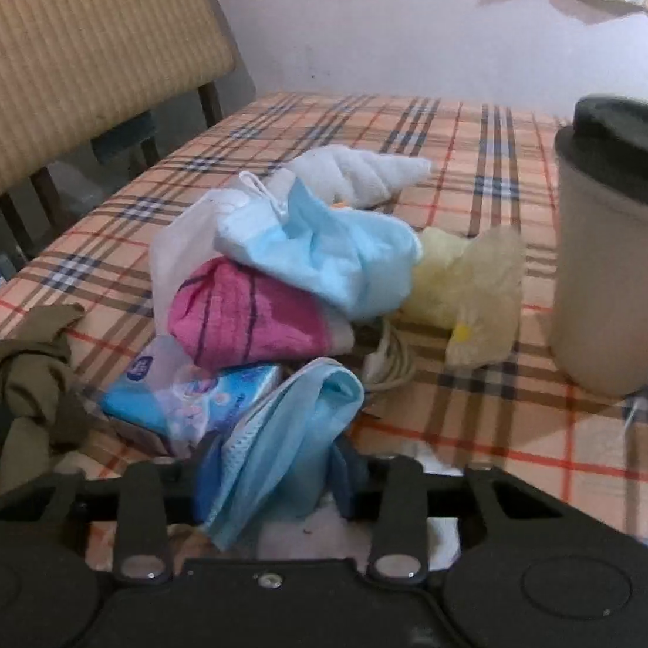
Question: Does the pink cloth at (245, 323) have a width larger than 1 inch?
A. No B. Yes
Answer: B. Yes

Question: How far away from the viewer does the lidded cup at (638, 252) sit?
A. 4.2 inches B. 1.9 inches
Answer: A. 4.2 inches

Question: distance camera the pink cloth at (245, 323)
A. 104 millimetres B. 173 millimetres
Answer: B. 173 millimetres

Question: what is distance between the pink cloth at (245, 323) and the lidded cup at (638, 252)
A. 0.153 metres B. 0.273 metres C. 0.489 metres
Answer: A. 0.153 metres

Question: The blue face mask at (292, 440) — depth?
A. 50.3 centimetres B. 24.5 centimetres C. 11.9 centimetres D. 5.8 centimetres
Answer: C. 11.9 centimetres

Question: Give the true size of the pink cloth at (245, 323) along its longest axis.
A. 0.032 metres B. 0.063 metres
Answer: B. 0.063 metres

